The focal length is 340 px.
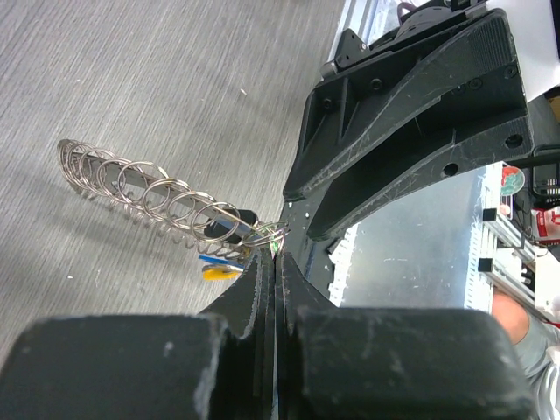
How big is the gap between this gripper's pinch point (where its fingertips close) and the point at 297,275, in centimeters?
4.3

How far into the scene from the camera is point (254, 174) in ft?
1.25

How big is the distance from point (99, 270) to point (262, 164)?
0.647 ft

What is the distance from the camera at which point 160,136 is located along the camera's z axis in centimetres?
31.9

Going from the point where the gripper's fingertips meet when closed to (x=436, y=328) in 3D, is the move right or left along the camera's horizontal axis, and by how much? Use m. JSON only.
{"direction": "right", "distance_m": 0.019}

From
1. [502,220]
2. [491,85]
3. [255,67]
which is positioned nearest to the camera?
[491,85]

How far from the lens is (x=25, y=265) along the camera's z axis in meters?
0.25

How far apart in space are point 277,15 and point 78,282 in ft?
1.23

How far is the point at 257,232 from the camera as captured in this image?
15.4cm

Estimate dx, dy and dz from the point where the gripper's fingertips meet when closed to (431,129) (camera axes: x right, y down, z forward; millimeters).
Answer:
(86, -63, 38)

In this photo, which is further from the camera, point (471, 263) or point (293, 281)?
point (471, 263)

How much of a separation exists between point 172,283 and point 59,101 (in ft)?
0.58

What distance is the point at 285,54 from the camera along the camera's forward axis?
428 mm

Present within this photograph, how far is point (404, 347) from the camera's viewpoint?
0.106 ft

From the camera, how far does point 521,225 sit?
3182 millimetres

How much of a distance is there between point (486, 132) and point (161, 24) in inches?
12.09

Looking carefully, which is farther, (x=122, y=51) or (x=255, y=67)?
(x=255, y=67)

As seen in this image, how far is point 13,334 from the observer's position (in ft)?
0.79

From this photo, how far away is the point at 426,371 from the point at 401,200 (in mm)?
550

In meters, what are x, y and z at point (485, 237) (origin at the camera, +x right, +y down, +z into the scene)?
(0.443, 0.056, 0.739)

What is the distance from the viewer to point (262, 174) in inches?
15.26

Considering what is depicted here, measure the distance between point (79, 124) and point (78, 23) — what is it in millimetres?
87

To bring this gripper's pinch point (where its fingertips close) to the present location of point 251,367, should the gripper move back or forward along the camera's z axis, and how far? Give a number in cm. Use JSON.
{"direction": "back", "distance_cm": 9.7}

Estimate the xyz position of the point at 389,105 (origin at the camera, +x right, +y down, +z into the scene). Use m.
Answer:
(0.050, -0.049, 0.157)

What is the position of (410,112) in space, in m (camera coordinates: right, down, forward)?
(0.061, -0.047, 0.161)

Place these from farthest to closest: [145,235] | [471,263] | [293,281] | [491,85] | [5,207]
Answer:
[471,263] > [145,235] > [5,207] > [491,85] > [293,281]

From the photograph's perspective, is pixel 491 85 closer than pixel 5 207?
Yes
